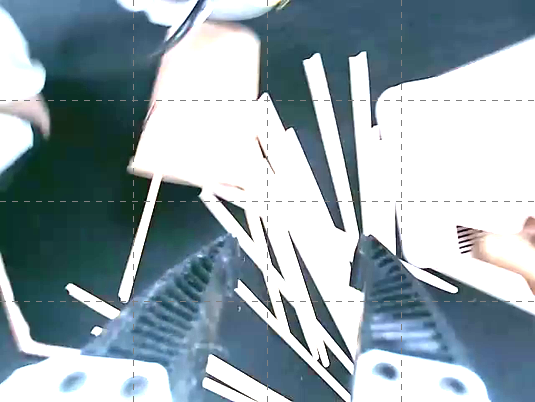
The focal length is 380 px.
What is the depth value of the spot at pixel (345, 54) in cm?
27.8 cm

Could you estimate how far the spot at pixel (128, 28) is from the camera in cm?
24.6 cm

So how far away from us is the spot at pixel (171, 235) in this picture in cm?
26.2 cm

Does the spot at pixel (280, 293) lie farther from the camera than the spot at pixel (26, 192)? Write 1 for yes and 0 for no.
1

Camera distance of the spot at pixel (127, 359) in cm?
8.2 cm

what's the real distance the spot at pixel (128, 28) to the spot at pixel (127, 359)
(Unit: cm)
22.5 cm

